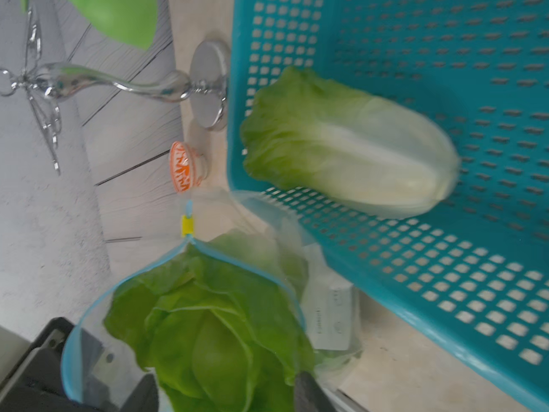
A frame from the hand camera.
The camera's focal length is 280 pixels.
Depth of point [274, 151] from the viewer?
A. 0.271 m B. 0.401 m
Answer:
A.
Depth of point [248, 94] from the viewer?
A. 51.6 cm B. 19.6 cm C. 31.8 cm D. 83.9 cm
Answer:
C.
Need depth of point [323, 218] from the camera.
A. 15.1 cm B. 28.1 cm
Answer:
B.
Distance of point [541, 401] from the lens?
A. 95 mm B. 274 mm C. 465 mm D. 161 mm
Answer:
D.
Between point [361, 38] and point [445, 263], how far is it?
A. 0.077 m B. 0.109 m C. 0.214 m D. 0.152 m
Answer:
C.
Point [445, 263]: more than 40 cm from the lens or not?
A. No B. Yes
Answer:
A.
